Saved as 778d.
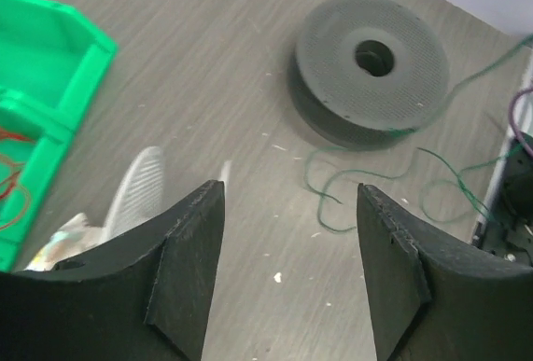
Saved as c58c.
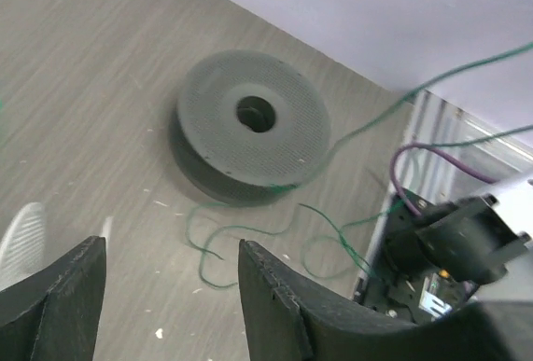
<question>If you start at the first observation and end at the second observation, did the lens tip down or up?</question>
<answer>up</answer>
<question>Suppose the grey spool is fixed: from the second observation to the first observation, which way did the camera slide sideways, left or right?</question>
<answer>left</answer>
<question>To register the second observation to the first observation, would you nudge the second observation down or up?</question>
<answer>up</answer>
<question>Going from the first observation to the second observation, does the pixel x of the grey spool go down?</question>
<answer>yes</answer>
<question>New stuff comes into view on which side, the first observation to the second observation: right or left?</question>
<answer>right</answer>
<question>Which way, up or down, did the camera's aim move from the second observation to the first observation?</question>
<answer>down</answer>
